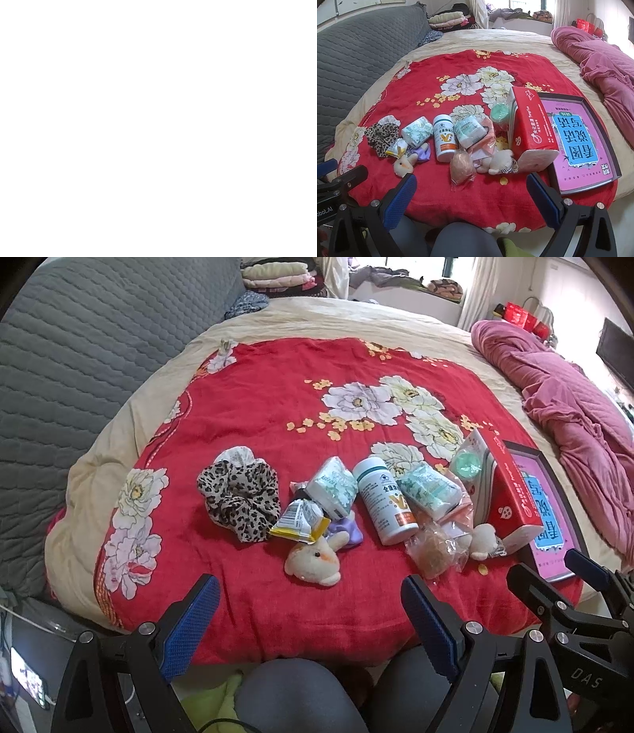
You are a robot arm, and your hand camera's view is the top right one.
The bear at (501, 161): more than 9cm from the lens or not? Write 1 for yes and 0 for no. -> 1
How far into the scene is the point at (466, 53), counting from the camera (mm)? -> 630mm from the camera.
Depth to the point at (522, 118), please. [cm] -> Depth: 23.5cm.
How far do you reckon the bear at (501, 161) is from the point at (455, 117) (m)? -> Best guess: 0.193m.
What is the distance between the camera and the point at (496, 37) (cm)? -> I'd say 105.9cm.
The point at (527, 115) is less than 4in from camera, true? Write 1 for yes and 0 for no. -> 0
